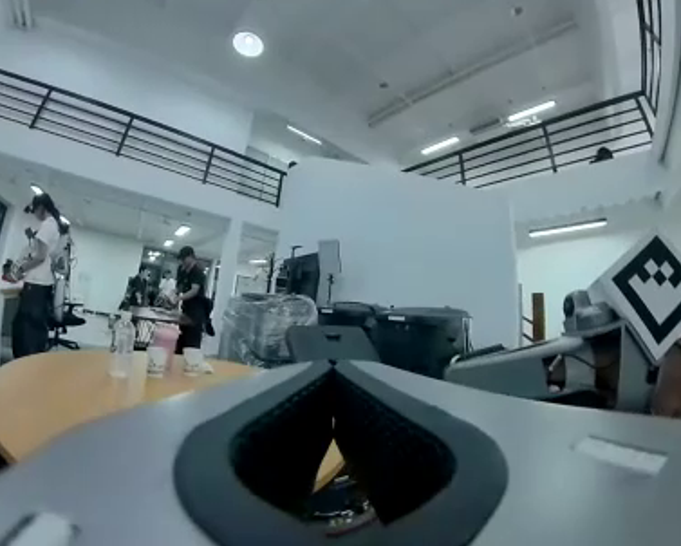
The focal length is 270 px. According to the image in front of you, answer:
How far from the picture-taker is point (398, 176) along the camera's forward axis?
3.08 metres

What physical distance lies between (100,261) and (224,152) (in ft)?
12.02

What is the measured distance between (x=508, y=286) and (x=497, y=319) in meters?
0.28

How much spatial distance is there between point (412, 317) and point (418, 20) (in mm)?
5190

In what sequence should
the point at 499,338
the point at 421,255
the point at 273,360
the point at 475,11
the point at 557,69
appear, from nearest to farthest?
1. the point at 273,360
2. the point at 499,338
3. the point at 421,255
4. the point at 475,11
5. the point at 557,69

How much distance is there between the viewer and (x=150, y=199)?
3.87 metres

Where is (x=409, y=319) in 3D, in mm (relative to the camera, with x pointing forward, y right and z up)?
(1764, 445, -306)

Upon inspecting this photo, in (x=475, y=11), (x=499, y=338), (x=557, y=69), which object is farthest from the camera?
(x=557, y=69)

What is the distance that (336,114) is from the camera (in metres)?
6.10

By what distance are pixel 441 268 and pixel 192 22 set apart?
230.96 inches

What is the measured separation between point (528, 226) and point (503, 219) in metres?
2.42

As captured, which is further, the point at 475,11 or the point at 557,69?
the point at 557,69

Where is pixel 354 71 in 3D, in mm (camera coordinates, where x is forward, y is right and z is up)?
(4866, 326, 4288)

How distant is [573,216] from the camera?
3367 mm

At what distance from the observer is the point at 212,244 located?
18.441ft

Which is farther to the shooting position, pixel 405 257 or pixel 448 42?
pixel 448 42

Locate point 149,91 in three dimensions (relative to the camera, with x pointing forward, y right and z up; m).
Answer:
(3.614, -3.487, 3.157)

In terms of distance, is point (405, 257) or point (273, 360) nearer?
point (273, 360)

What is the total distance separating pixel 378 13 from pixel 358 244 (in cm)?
423.1

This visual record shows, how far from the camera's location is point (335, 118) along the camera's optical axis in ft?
19.96

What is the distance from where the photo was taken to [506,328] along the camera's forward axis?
2.05 metres

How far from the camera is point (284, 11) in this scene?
345.6 cm

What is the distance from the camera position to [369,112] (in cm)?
619.8
